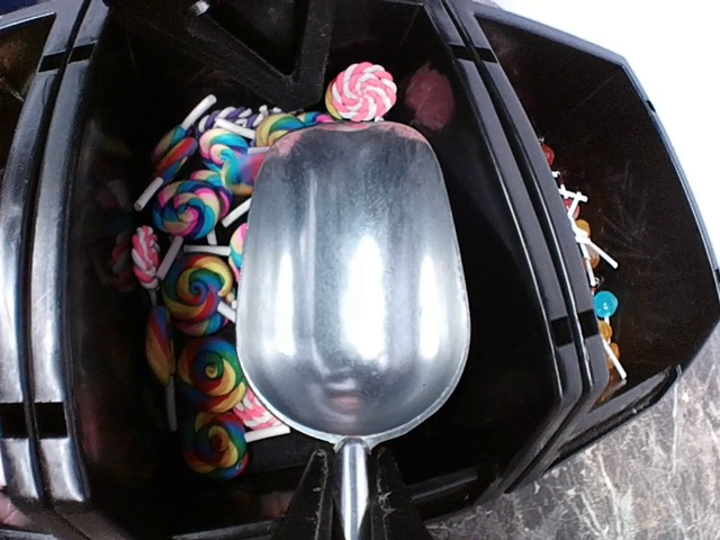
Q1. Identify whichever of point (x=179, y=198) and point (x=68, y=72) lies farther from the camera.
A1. It would be point (x=179, y=198).

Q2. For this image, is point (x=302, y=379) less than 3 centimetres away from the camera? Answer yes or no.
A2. No.

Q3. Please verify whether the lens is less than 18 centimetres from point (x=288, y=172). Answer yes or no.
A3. Yes.

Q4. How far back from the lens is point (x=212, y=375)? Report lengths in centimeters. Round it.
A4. About 12 centimetres.

